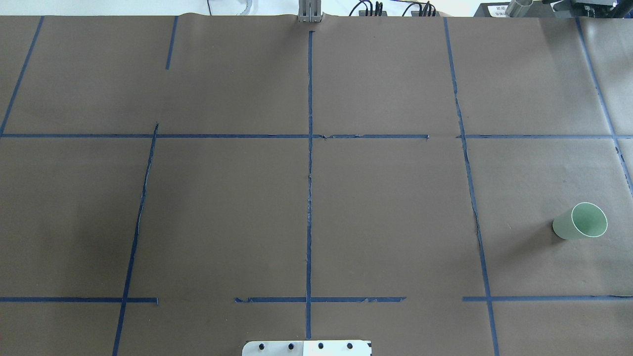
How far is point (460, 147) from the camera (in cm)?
89.0
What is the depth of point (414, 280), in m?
0.77
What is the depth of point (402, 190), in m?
0.85
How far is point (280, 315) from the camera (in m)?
0.74
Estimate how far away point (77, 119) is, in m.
0.91
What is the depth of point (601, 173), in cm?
86.5
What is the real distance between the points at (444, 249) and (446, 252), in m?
0.009
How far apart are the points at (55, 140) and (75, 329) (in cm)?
48.0
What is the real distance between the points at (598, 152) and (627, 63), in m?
0.32
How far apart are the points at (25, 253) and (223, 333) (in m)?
0.49
